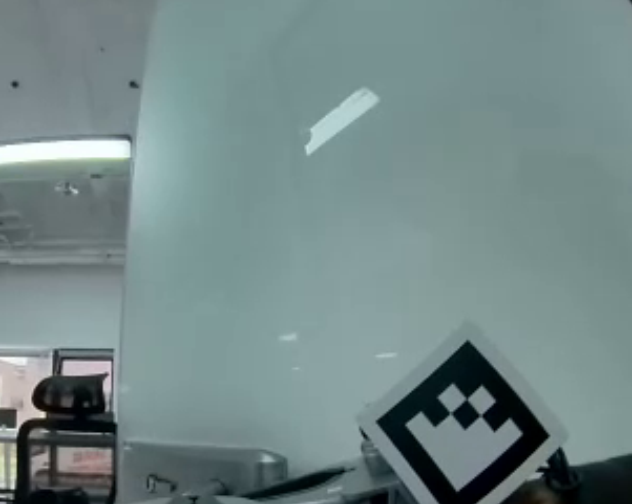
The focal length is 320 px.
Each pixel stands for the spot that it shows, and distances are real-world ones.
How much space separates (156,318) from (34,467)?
113.3 cm

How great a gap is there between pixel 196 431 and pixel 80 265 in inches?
172.49

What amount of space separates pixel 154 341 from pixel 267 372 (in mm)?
144

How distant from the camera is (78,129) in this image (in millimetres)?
2699

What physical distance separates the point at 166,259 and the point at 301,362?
8.11 inches

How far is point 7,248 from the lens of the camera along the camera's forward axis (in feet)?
9.433

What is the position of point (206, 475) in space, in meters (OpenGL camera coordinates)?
(-0.088, -0.203, -0.231)

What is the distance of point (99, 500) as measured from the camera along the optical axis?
2.255 feet

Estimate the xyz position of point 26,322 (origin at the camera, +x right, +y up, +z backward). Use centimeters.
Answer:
(-355.2, -68.7, -281.9)

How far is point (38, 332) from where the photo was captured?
2846mm

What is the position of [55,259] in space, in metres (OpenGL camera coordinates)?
(-3.165, 0.098, -3.145)

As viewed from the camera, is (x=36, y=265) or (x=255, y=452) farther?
(x=36, y=265)

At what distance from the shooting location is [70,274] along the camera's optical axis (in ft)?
11.116

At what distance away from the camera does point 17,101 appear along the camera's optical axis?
2.198 meters

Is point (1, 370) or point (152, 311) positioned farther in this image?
point (1, 370)

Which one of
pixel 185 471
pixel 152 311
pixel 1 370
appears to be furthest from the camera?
pixel 1 370

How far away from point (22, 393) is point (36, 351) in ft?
1.923

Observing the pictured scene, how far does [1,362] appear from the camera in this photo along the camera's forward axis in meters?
2.461

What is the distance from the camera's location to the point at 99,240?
3602mm

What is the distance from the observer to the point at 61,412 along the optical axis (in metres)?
0.825

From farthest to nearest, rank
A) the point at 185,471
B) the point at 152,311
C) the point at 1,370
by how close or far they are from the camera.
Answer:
the point at 1,370 → the point at 152,311 → the point at 185,471

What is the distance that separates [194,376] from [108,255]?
4004 millimetres
